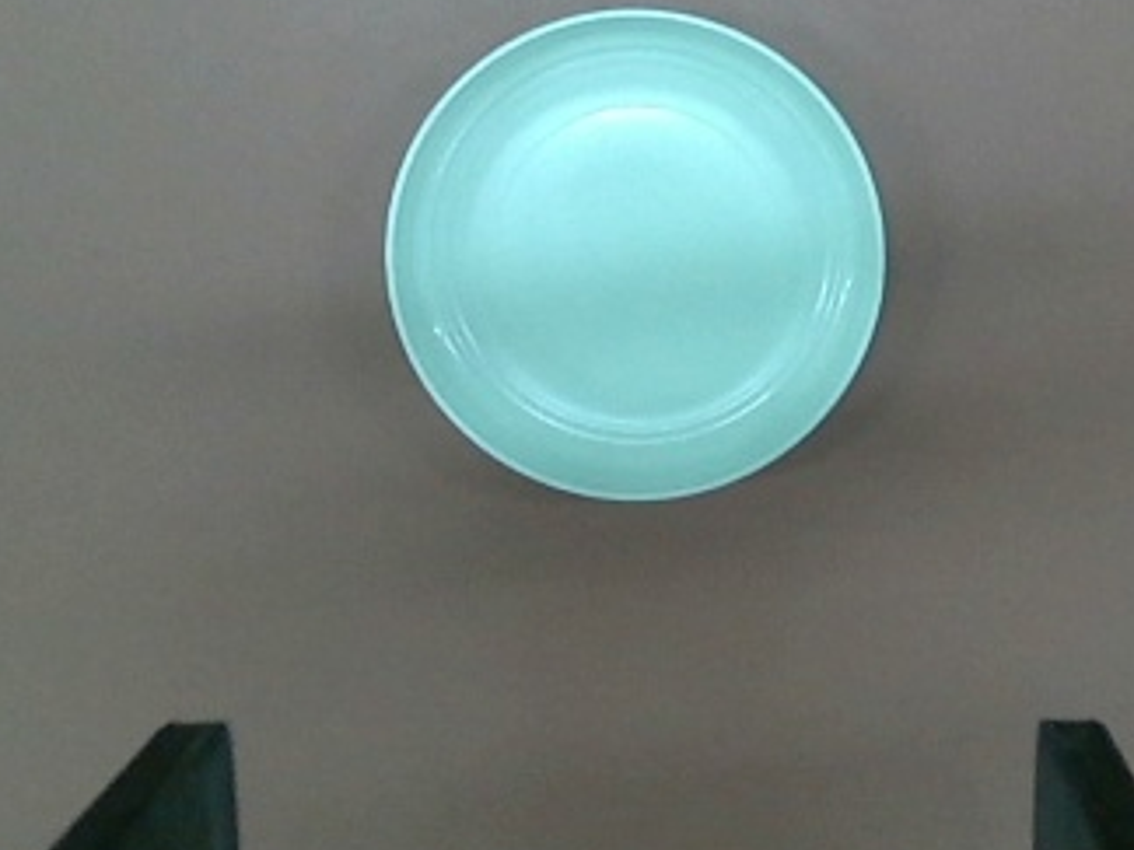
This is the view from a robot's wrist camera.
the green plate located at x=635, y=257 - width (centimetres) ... 20.0
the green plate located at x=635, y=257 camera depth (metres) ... 0.558
